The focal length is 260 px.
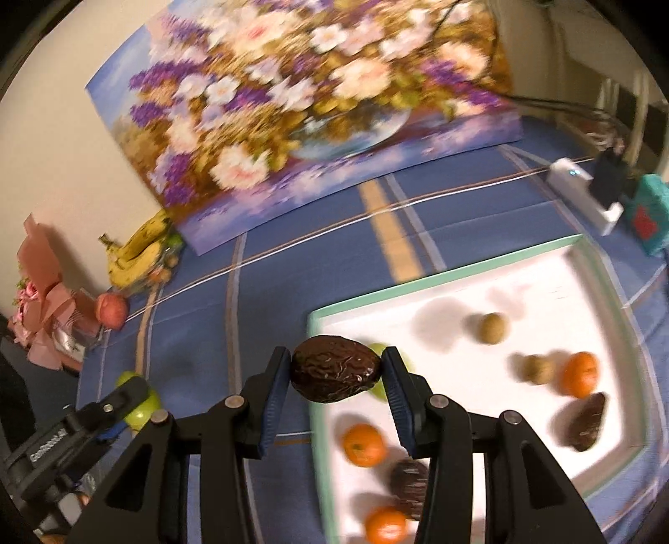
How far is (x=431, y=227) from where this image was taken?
0.859ft

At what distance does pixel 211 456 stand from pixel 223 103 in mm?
356

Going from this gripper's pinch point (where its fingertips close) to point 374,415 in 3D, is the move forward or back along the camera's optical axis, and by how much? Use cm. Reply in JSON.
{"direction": "forward", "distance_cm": 6.3}

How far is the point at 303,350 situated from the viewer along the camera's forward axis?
0.117 m

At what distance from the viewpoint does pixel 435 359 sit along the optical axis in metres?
0.198

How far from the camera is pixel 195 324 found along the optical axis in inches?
12.65

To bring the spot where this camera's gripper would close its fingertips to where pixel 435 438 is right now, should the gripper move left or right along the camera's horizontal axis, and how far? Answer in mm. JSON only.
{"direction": "right", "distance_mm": 31}

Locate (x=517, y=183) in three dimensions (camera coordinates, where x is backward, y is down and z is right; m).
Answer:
(-0.252, -0.136, 0.242)

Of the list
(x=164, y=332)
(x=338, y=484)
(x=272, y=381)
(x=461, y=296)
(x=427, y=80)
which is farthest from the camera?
(x=164, y=332)

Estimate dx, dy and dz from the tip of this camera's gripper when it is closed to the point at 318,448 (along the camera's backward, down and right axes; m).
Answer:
(-0.043, 0.089, -0.013)

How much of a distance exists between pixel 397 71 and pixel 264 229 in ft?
0.967

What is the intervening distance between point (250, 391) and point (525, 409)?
0.668ft

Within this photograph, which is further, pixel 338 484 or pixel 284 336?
pixel 284 336

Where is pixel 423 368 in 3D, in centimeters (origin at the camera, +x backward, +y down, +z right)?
(-19.7, 6.8, 7.5)

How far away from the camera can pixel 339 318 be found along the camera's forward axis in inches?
9.39

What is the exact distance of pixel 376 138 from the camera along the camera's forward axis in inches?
11.71

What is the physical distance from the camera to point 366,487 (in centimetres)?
16.1

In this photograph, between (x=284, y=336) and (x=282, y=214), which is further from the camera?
(x=282, y=214)

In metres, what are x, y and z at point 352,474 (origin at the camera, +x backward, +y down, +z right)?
(-0.171, 0.154, 0.016)

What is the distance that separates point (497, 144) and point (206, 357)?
0.522m

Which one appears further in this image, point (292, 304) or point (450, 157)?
point (450, 157)

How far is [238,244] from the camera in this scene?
0.374 meters

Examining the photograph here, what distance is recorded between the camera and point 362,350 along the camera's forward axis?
11.7cm

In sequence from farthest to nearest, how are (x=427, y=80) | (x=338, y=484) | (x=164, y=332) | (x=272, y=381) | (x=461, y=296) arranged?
(x=164, y=332) → (x=427, y=80) → (x=461, y=296) → (x=338, y=484) → (x=272, y=381)

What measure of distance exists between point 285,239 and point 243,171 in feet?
0.380

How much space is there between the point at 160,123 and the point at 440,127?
39.0cm

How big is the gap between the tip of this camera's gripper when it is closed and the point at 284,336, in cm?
14.3
